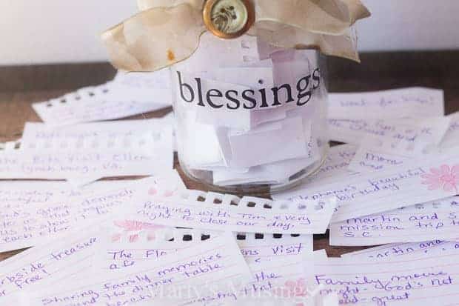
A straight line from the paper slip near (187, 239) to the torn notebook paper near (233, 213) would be 34mm long.
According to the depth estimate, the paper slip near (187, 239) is 591mm from the camera.
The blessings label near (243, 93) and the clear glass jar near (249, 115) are 14mm apart.
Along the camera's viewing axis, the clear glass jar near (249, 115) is 584mm out.
